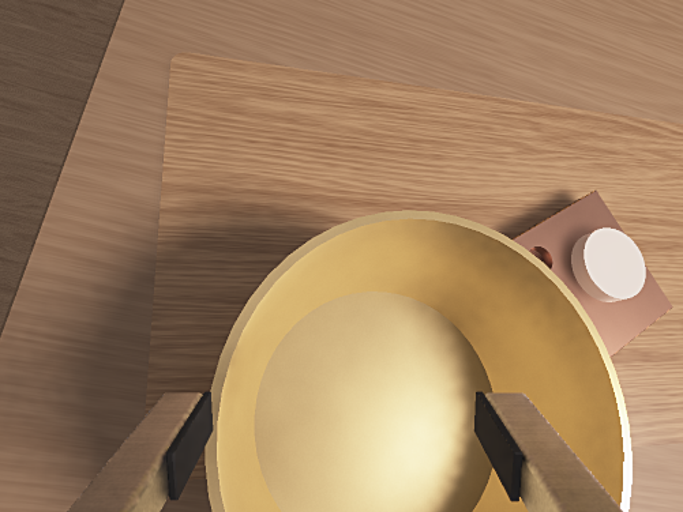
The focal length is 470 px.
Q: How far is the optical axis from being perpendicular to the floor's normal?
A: Around 67°
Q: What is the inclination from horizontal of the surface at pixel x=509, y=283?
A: Around 81°
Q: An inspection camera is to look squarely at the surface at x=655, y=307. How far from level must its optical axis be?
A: Around 90°
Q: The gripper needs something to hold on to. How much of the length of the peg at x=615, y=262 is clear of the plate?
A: Around 1 centimeter
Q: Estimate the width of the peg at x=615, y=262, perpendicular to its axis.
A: Around 5 centimeters
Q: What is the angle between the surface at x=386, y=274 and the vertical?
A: Around 29°
